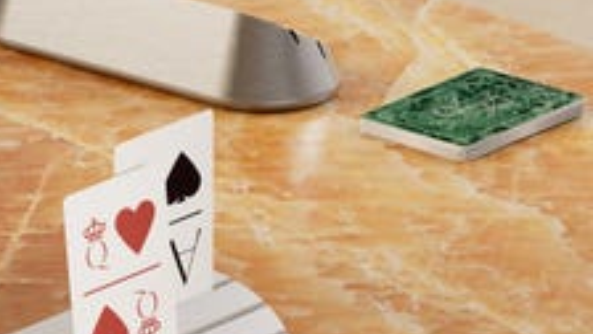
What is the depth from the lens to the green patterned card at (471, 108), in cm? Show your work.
Opposite edges: (360, 125), (582, 101)
Actual size across the view ≈ 11.6 cm
Apparent size = √((582 - 360)² + (125 - 101)²) = 223 px
Focal length ≈ 3160 px
Depth = focal length · actual size / apparent size = 3160 · 11.6 / 223 = 164.4 cm
